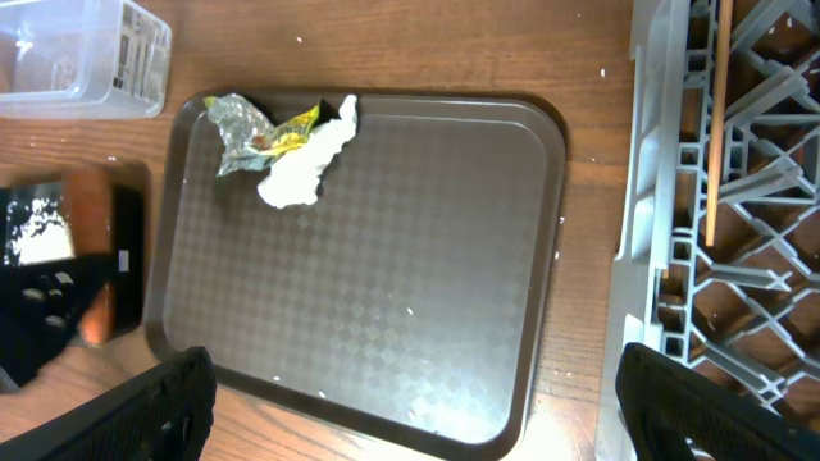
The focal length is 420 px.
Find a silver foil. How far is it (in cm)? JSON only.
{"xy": [244, 123], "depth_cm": 41.6}
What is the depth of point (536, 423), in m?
0.329
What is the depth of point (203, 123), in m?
0.459
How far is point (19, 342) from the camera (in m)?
0.245
